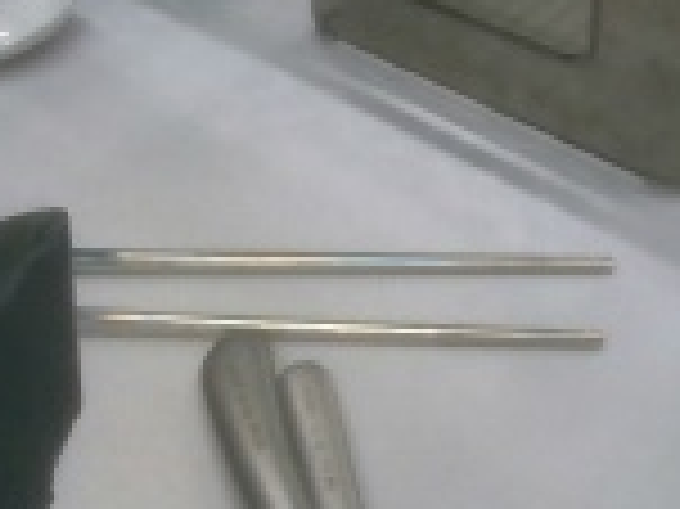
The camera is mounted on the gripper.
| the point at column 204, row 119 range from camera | 32.1 cm |
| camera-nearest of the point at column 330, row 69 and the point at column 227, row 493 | the point at column 227, row 493 |
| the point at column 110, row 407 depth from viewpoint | 24.3 cm |
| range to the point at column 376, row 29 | 32.4 cm |
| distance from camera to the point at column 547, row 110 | 29.0 cm |
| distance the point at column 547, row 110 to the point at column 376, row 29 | 6.8 cm |
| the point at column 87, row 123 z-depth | 32.5 cm |
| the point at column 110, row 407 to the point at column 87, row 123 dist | 11.9 cm |
